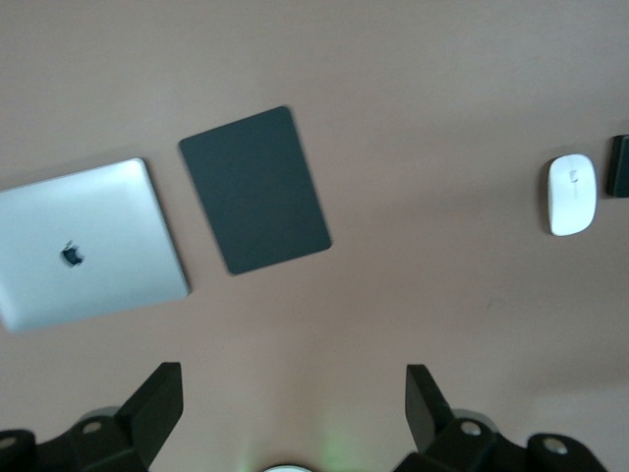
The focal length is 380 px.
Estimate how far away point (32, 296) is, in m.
0.583
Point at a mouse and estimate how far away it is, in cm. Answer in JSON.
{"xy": [572, 193], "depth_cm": 51.1}
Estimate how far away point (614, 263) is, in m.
0.566
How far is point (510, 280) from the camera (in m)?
0.575
